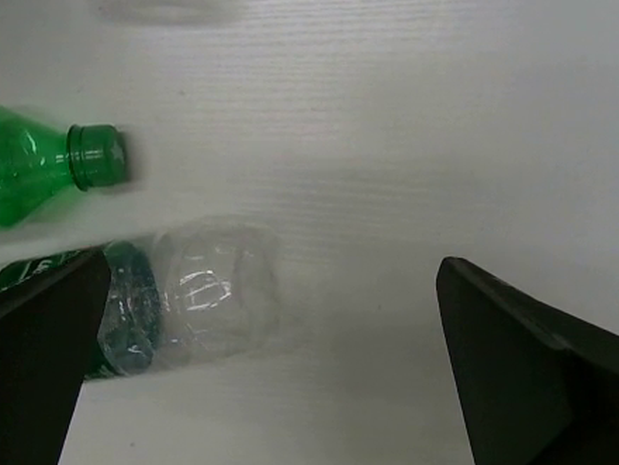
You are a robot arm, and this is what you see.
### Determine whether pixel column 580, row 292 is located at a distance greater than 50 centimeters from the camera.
no

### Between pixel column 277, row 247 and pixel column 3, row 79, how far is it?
16.9 centimeters

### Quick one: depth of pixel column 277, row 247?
27.8 centimeters

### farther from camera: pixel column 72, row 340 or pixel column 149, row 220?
pixel column 149, row 220

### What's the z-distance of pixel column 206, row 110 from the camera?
26.9 centimeters

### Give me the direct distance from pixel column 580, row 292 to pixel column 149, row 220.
21.5 centimeters

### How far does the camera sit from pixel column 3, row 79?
28.0 centimeters

